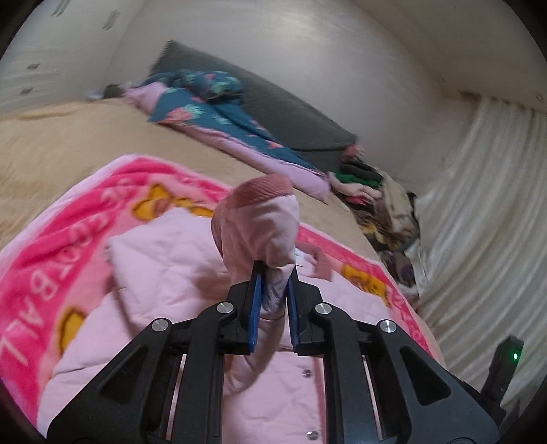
the point at 304,47 depth from viewpoint	1.6 metres
closest to lens, the point at 122,261 or the point at 379,74	the point at 122,261
the point at 268,37 distance to camera	1.6 metres
the point at 341,165 depth (from camera)	2.0 metres
the point at 439,251 camera distance	1.4 metres
depth at the point at 177,176	0.5 metres
